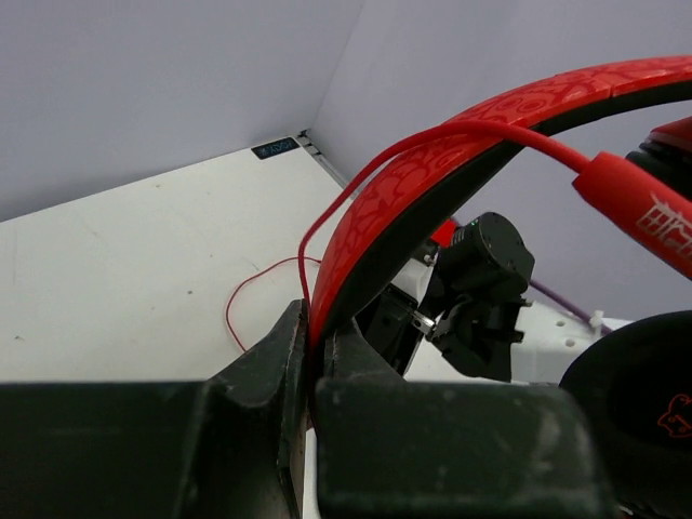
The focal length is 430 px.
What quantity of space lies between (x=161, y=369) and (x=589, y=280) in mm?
670

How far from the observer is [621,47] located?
1.787ft

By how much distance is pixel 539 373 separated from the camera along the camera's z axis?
38.0 cm

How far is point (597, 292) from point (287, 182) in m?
0.579

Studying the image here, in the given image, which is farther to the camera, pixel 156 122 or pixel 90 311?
pixel 156 122

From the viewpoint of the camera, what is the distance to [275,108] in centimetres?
80.2

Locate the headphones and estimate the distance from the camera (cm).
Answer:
(433, 162), 9.4 cm

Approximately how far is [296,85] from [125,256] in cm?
43.7

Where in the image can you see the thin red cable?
[247, 280]

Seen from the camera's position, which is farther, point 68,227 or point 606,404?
point 68,227

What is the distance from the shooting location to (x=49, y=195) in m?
0.600

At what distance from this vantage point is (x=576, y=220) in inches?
26.35

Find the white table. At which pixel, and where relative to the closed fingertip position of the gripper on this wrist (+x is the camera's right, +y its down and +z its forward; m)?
(120,261), offset (-0.304, -0.020, 0.452)

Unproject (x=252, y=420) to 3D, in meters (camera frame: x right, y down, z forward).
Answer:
(-0.010, 0.017, 0.047)

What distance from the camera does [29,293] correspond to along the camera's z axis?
1.746ft

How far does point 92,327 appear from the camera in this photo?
1.766 ft

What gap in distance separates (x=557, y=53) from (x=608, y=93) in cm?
62.5

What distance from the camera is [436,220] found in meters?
0.101

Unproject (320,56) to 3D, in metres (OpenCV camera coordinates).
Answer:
(-0.032, -0.380, 0.777)
